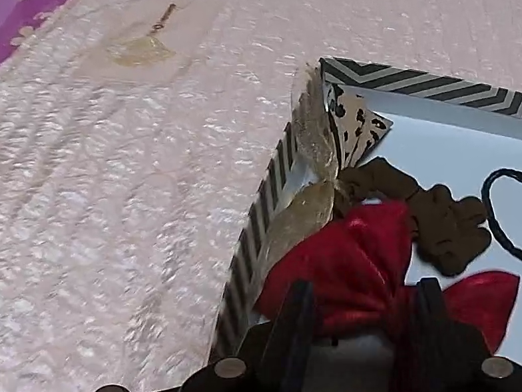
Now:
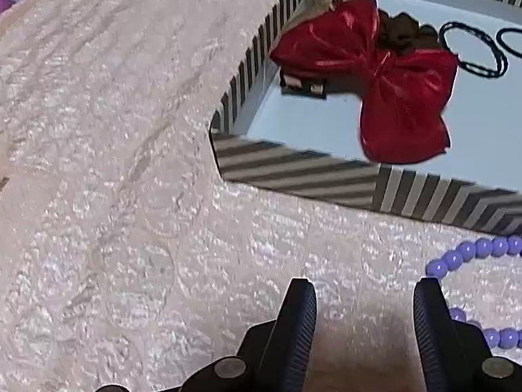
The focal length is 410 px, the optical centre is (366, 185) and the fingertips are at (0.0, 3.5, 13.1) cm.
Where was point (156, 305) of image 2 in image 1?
out of view
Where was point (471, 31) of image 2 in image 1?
[521, 178]
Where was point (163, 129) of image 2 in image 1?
[133, 384]
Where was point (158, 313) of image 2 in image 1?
out of view
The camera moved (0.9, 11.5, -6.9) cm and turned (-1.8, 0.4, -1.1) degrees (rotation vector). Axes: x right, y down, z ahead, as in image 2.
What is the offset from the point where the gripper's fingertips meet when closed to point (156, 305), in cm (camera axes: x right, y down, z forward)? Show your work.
Same point in image 1: out of view, so can't triangulate
Depth ≈ 15.6 cm
Right of the camera ≈ -9.1 cm
Down from the camera ≈ 5.2 cm
From the fingertips = (right, down, depth) - fingertips = (-9.1, 5.2, 15.6) - (0.0, 3.5, 13.1) = (-9.1, 1.7, 2.5) cm
Between the fingers? no
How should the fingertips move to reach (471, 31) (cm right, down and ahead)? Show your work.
Same point in image 1: (521, 178)
Lens distortion: too large to triangulate
Depth ≈ 30.5 cm
Right of the camera ≈ 8.4 cm
Down from the camera ≈ -12.4 cm
From the fingertips = (right, down, depth) - fingertips = (8.4, -12.4, 30.5) - (0.0, 3.5, 13.1) = (8.4, -15.9, 17.4) cm
Between the fingers? no
